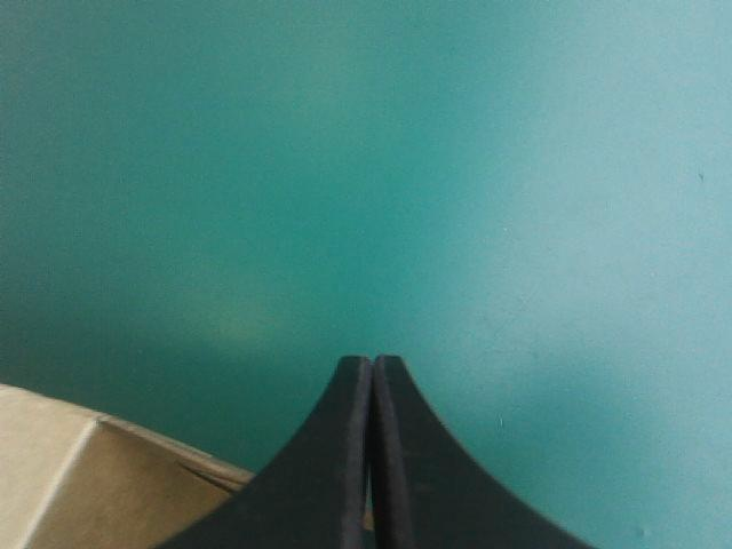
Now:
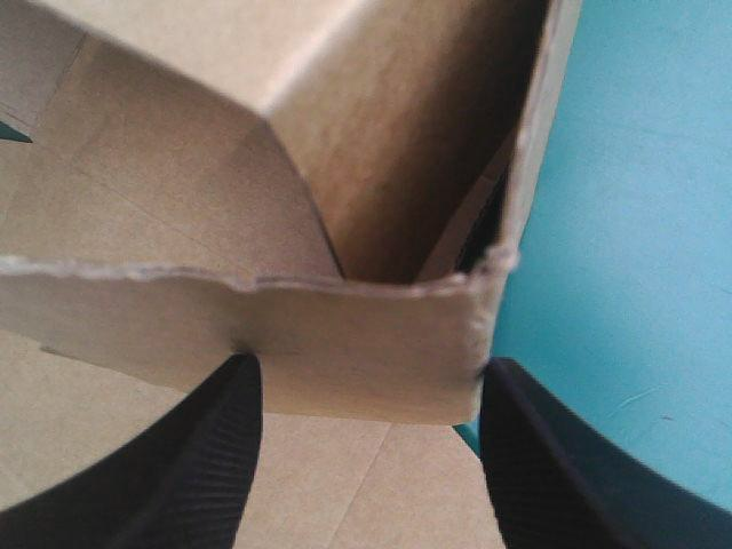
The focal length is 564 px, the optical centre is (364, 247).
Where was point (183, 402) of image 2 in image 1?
on the gripper
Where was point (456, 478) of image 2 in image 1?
out of view
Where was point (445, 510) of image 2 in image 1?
out of view
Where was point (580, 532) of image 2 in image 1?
on the gripper
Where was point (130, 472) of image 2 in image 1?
on the gripper
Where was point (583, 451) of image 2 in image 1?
on the gripper
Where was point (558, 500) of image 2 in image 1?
on the gripper
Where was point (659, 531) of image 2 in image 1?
on the gripper
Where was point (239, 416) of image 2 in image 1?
on the gripper
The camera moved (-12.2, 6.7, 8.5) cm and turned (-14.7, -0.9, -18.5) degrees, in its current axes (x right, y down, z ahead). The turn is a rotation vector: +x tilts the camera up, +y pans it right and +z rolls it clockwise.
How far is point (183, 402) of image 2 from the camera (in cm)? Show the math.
Match in image 1: it moves with the camera, so can't triangulate
Depth ≈ 9.6 cm
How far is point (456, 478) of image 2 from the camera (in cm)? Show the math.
Match in image 1: out of view, so can't triangulate
Depth ≈ 25.1 cm
